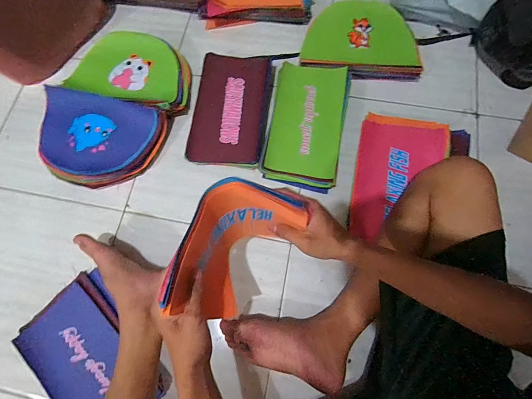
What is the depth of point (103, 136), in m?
0.66
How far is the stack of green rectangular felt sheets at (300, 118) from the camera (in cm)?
67.0
